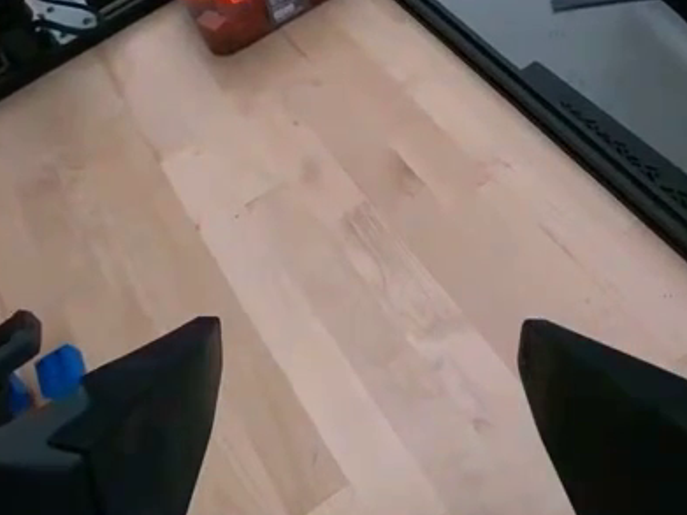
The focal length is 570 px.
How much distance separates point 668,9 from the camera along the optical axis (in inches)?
62.28

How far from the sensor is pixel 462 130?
0.514m

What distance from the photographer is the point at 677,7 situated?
5.049ft

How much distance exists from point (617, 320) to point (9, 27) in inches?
25.78

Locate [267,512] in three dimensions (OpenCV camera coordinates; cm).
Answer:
(-5.4, 17.9, 40.2)

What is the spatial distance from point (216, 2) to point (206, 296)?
0.977 ft

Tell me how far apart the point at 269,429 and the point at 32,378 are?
0.216 metres

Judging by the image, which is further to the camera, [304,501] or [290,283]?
[290,283]

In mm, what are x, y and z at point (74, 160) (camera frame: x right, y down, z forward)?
(-279, -100, 574)

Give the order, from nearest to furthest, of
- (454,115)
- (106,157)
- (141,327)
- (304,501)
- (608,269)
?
1. (304,501)
2. (608,269)
3. (141,327)
4. (454,115)
5. (106,157)

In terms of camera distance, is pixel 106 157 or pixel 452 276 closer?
pixel 452 276

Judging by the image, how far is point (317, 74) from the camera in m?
0.572

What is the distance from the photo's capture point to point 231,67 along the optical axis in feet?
1.953

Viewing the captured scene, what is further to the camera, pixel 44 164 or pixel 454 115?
pixel 44 164

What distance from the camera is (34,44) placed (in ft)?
2.012

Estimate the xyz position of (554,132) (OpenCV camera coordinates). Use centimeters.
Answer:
(18.2, -10.8, 49.2)

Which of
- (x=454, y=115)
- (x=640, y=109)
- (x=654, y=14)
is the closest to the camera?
(x=454, y=115)

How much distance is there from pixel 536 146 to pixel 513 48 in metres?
1.274

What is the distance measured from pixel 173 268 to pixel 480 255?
0.265m

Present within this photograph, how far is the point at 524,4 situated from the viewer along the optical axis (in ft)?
5.533

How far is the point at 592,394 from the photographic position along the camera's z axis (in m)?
0.085

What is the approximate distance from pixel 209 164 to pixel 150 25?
0.231 metres

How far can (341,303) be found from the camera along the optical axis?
1.516 feet
